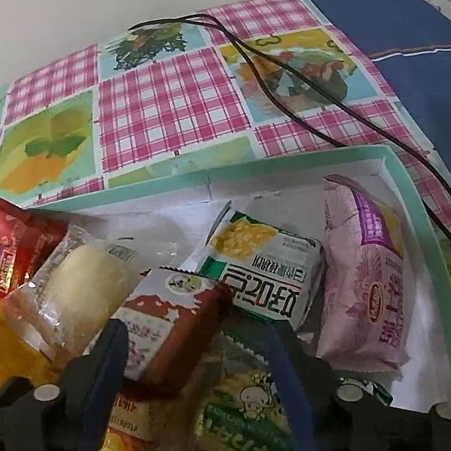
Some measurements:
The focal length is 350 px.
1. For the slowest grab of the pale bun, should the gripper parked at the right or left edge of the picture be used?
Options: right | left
right
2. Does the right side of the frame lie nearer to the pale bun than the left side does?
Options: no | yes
no
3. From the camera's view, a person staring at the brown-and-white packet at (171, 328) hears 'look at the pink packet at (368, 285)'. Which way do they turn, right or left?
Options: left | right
right
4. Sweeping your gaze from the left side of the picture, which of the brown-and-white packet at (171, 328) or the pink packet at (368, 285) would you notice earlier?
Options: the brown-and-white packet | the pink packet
the brown-and-white packet
